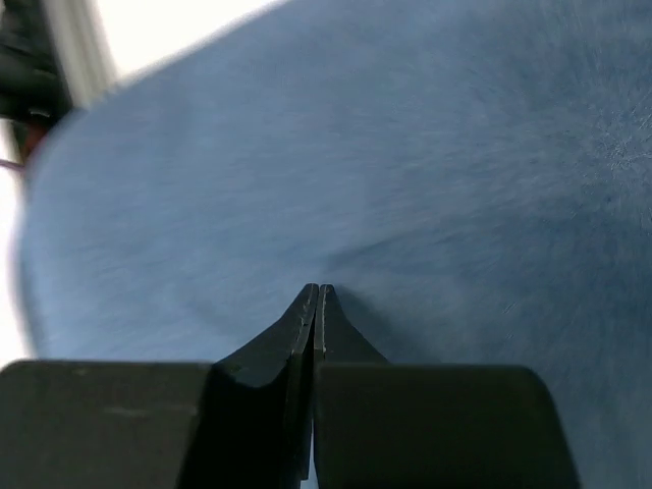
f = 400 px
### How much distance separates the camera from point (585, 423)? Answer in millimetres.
141 mm

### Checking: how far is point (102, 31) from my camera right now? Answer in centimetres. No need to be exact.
33 cm

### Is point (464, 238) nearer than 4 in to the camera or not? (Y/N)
N

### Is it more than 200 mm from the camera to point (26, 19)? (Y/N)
Y

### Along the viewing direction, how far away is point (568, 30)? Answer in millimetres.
145 mm

